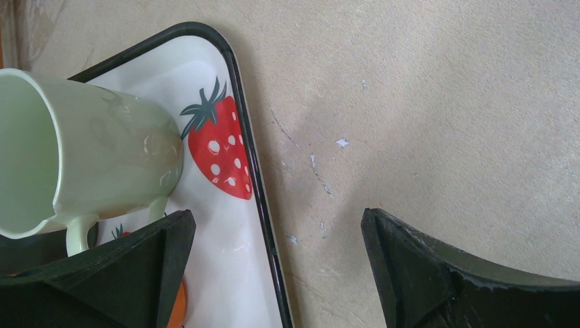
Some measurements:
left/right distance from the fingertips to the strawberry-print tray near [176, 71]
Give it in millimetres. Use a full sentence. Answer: The lateral move that lines the hand up with the strawberry-print tray near [176, 71] is 80 millimetres left.
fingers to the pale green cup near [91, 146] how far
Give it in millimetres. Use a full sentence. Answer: The pale green cup near [91, 146] is located 102 millimetres from the end effector's fingertips.
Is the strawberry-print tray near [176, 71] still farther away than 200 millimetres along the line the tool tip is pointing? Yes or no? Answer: no
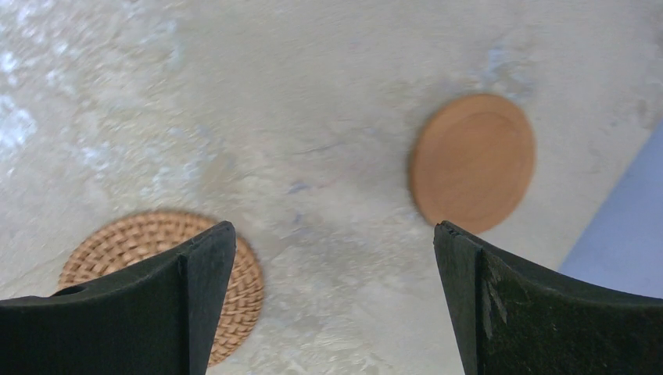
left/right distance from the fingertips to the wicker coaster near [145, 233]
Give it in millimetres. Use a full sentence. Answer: The lateral move that lines the hand up with the wicker coaster near [145, 233] is 96 millimetres left.
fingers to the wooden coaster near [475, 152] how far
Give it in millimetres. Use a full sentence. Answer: The wooden coaster near [475, 152] is located 112 millimetres from the end effector's fingertips.
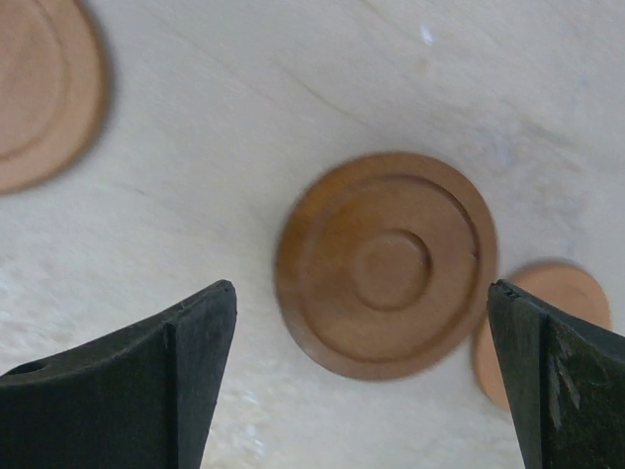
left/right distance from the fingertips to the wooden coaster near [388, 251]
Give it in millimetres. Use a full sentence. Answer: The lateral move that lines the hand up with the wooden coaster near [388, 251] is 12 millimetres right.
